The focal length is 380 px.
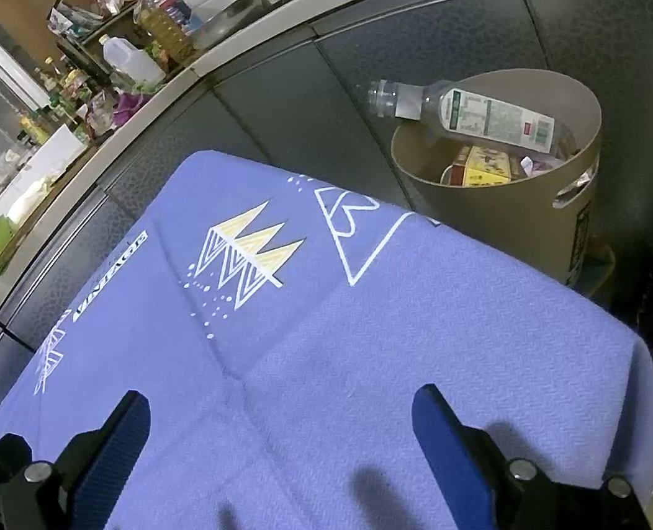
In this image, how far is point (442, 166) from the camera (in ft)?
1.311

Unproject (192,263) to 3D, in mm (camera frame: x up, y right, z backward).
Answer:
(2, -130, -358)

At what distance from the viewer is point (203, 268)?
0.341m

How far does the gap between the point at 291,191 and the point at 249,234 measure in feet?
0.174

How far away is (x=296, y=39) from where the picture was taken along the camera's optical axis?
61.7 centimetres

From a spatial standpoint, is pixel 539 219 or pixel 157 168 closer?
pixel 539 219

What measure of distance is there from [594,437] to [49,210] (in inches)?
34.72

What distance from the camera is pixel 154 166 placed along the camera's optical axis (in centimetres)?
80.3

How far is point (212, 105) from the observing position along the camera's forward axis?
2.880 ft

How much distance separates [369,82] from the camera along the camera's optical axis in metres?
0.618

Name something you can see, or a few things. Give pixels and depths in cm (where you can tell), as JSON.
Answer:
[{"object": "clear labelled bottle", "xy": [482, 116]}, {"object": "beige bin", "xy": [495, 218], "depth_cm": 28.1}]

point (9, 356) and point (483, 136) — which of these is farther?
point (9, 356)

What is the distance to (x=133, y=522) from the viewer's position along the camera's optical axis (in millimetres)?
193

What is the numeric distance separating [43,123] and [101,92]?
29.6 centimetres

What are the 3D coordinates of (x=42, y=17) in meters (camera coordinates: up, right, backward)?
(0.980, -1.014, -0.914)

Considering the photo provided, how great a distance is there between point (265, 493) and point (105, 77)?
1260 mm

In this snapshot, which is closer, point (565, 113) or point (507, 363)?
point (507, 363)

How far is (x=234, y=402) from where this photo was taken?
22.3 centimetres
